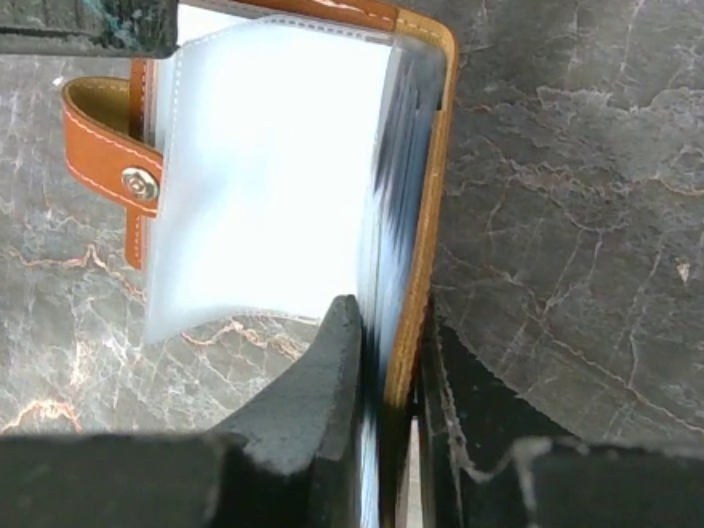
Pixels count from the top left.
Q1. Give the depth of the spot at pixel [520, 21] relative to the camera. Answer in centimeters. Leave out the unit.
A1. 18.7

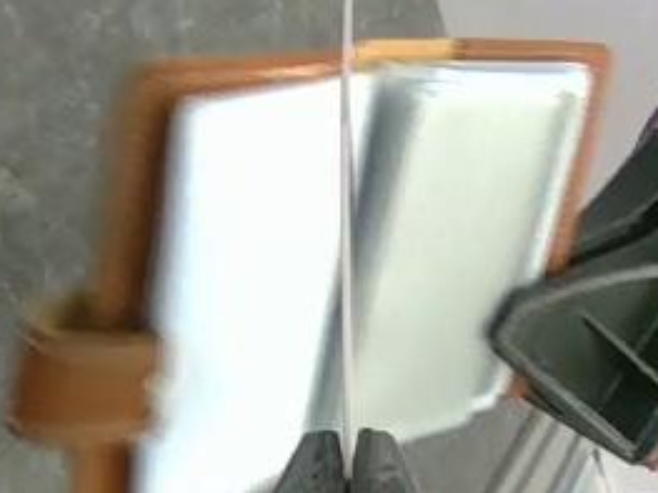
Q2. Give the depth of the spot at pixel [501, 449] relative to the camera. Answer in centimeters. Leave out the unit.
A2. 66.4

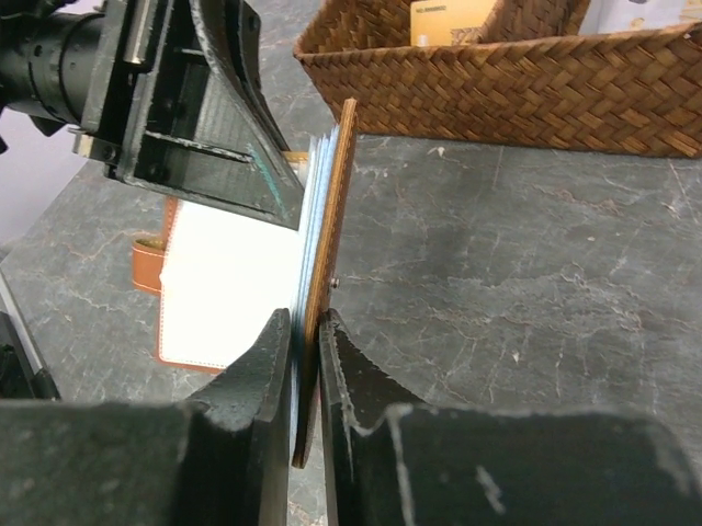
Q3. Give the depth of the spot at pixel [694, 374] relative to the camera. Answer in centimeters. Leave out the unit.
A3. 20.9

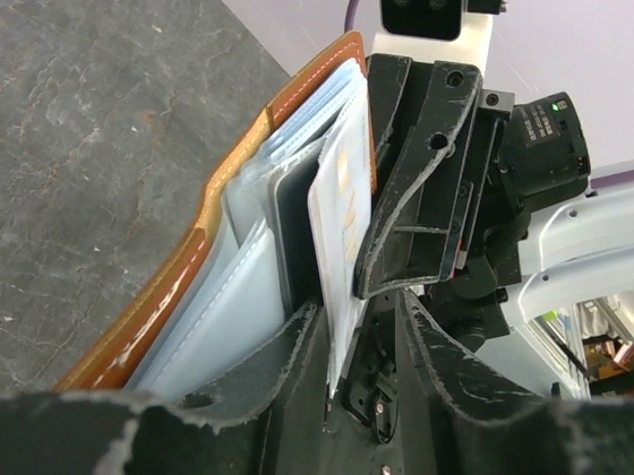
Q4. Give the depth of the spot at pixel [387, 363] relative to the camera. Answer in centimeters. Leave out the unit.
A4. 48.9

